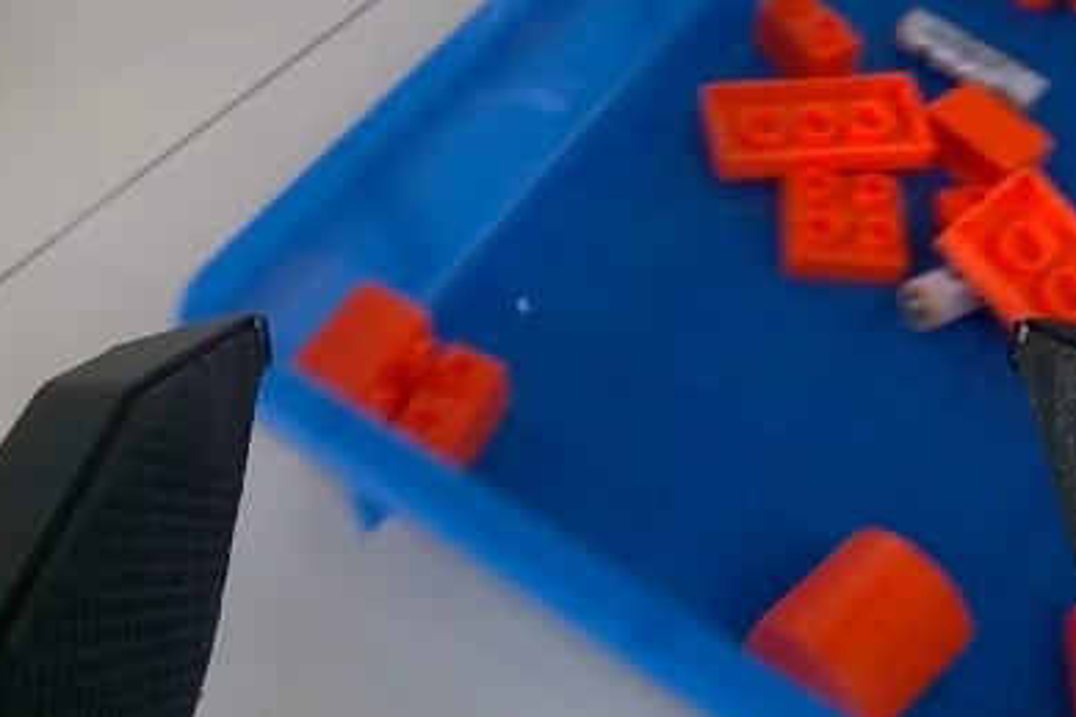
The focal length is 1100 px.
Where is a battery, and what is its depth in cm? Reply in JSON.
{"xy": [975, 53], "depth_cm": 31.9}
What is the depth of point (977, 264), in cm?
26.5
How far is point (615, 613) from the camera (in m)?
0.192
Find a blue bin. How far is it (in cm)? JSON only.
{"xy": [488, 197], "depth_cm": 29.1}
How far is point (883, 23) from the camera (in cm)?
34.6
